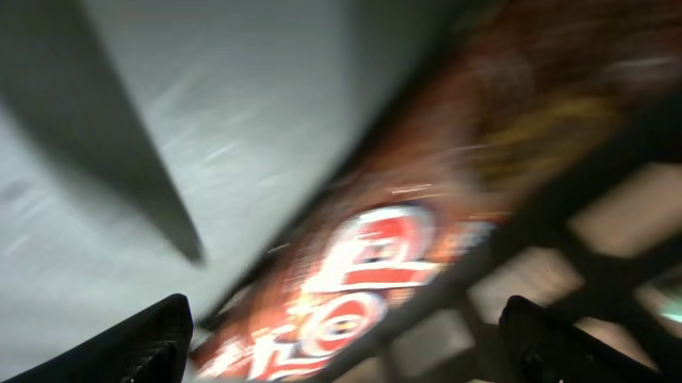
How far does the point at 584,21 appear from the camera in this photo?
0.200ft

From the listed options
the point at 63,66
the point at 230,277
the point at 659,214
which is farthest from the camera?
the point at 230,277

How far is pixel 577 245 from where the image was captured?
3.64 inches

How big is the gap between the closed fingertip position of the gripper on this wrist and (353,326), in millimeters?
15

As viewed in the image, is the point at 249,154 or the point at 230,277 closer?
the point at 249,154

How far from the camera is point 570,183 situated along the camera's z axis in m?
0.088

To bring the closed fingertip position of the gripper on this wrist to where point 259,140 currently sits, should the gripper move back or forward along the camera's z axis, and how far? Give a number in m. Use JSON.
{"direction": "back", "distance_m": 0.018}

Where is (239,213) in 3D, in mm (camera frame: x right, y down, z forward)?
(-27, 6, 91)

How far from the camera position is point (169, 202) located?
0.276ft

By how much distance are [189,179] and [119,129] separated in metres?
0.017

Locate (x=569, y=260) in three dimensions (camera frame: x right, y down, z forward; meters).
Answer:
(0.061, 0.018, 0.093)

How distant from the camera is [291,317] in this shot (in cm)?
9.9

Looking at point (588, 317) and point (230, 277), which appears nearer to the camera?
point (588, 317)

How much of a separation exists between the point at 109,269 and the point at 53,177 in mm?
33

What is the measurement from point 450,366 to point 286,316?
5.3cm

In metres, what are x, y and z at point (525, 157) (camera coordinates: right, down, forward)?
(0.040, -0.007, 0.076)

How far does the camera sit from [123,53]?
6.1cm

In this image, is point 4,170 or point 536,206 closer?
point 4,170

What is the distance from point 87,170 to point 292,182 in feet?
0.146

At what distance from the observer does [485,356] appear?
100mm

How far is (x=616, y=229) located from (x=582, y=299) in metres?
0.020

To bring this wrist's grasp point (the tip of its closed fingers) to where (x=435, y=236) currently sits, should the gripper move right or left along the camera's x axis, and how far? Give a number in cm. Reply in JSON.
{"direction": "right", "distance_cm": 2.4}

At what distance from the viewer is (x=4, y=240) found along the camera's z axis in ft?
0.270

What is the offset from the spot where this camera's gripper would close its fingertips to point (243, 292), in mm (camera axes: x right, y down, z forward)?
(-30, -3, 12)

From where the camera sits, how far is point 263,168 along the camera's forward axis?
0.272 feet

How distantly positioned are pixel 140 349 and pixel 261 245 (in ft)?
0.124

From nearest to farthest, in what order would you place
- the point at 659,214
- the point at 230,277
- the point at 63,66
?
the point at 63,66 < the point at 659,214 < the point at 230,277
